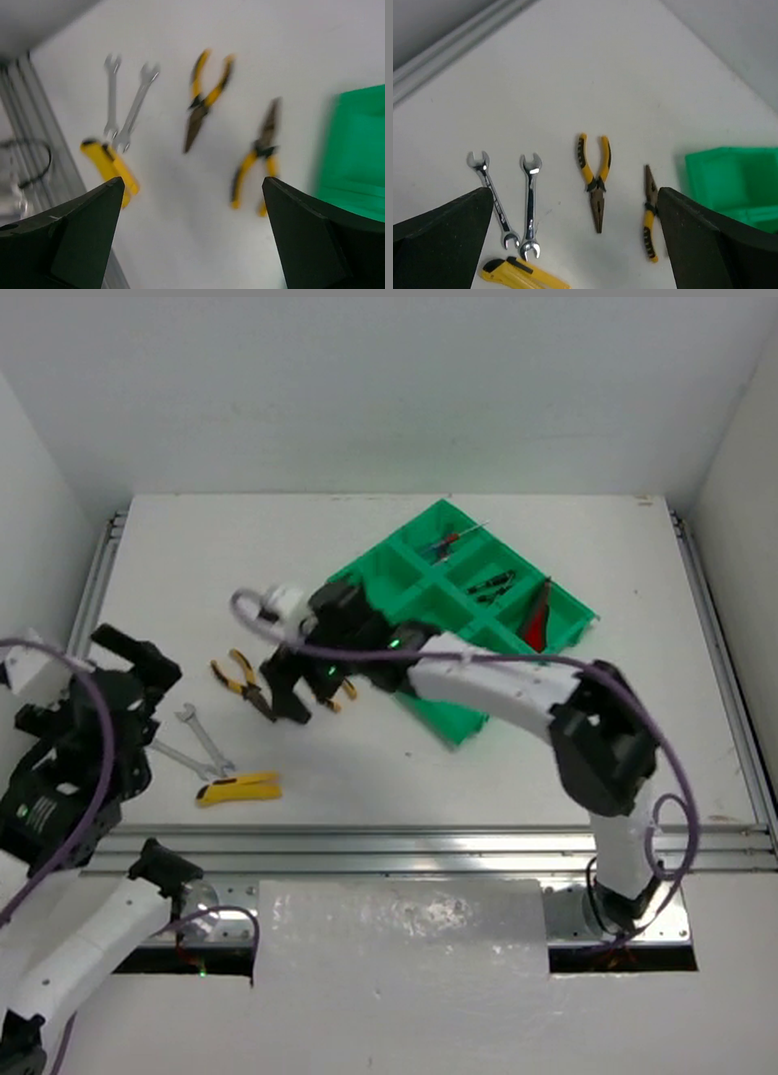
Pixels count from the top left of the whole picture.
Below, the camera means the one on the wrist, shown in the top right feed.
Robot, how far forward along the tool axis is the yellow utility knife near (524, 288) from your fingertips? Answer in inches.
0.8in.

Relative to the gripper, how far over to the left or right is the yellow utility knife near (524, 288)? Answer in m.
Left: 0.076m.

